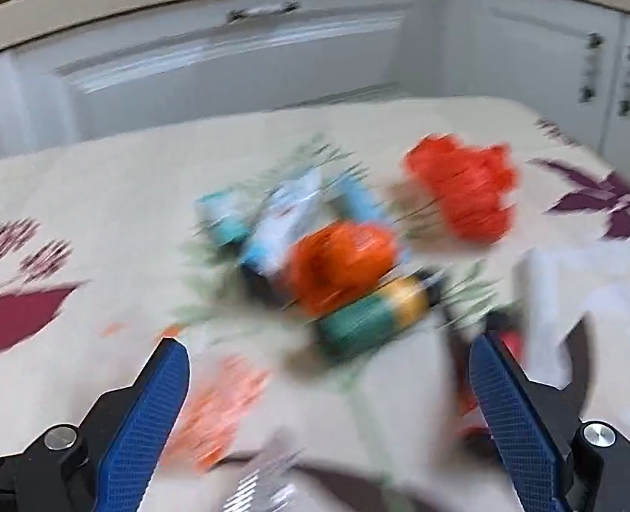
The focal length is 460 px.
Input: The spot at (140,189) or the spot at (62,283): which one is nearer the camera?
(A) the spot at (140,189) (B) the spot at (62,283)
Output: (B) the spot at (62,283)
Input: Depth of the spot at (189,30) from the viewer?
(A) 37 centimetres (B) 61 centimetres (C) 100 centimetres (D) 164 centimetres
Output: (B) 61 centimetres
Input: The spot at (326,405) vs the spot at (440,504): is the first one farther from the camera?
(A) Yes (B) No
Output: (A) Yes
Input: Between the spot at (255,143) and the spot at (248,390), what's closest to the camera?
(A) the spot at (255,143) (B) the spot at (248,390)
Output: (B) the spot at (248,390)
